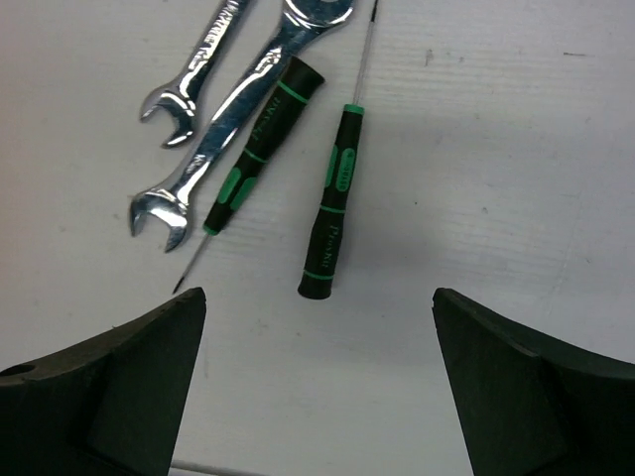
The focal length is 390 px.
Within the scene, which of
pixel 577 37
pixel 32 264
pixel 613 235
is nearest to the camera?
pixel 577 37

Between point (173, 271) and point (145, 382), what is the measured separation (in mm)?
132

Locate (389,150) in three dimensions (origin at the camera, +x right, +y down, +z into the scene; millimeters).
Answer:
(33, -44, 191)

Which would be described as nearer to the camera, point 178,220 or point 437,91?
point 437,91

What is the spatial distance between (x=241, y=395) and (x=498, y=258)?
173 mm

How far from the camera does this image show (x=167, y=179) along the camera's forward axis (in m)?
0.21

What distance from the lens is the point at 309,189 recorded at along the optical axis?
0.20 m

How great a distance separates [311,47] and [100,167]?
13.0 cm

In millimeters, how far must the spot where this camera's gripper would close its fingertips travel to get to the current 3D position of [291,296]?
74

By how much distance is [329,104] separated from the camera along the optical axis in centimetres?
18.8

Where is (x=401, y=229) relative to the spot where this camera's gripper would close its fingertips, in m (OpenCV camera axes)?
(0.043, -0.029, 0.053)

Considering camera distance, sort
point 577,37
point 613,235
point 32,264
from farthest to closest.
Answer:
point 32,264 → point 613,235 → point 577,37

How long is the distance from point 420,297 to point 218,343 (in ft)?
0.40

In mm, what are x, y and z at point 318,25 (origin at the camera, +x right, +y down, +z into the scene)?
(-2, -98, 176)

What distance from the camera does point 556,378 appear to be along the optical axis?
2.85 inches

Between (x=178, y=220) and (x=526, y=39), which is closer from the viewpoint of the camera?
(x=526, y=39)

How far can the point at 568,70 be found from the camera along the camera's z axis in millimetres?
172

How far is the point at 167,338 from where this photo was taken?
11.4 centimetres

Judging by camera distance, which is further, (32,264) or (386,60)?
(32,264)

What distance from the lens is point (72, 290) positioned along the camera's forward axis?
0.24m

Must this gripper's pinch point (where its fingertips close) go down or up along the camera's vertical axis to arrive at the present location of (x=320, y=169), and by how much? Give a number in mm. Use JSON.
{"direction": "up", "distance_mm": 60}

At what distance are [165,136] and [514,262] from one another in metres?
0.19

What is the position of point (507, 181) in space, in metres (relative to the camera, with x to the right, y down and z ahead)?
(0.090, -0.029, 0.189)

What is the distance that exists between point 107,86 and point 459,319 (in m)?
0.20

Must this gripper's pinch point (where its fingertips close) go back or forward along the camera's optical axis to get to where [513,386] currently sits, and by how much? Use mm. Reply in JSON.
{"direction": "back", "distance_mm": 60}

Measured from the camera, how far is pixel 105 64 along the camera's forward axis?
0.639ft

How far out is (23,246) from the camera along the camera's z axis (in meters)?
0.23
